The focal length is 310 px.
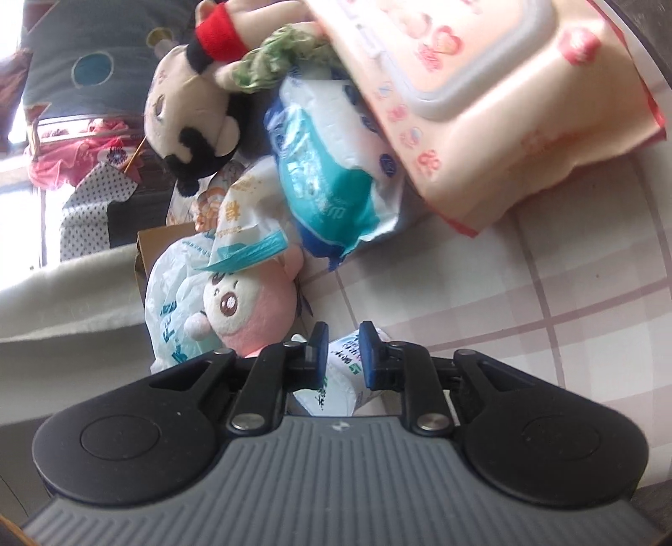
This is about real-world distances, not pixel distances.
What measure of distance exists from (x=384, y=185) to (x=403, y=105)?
4.2cm

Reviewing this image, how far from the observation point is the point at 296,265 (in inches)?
10.62

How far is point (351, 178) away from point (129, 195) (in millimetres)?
1428

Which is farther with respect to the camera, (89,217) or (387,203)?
(89,217)

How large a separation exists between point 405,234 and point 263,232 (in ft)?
0.352

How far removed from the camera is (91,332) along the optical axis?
0.731 meters

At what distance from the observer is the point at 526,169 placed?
102 millimetres

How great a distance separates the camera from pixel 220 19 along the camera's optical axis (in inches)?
7.86

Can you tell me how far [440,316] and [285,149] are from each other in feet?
0.475

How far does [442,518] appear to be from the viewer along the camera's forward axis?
0.105ft

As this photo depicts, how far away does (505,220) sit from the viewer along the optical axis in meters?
0.144

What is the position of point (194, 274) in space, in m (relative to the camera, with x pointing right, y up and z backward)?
(-0.159, -0.019, -0.315)

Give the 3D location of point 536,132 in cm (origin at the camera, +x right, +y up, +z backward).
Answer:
(6.8, 4.3, -8.7)

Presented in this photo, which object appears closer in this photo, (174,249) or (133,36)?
(174,249)

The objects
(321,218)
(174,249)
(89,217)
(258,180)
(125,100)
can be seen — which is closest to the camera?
(321,218)

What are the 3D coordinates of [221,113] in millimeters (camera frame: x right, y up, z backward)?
(-108, 132, -250)

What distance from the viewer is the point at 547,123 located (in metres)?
0.083

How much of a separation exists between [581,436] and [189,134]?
0.310 metres

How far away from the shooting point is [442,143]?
11.4cm

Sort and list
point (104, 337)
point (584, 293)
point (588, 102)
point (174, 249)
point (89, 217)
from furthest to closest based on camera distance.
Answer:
point (89, 217) > point (104, 337) > point (174, 249) > point (584, 293) > point (588, 102)

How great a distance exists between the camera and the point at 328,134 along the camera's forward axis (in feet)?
0.505

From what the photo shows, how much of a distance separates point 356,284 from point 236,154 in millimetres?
214

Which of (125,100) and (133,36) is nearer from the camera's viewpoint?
(133,36)
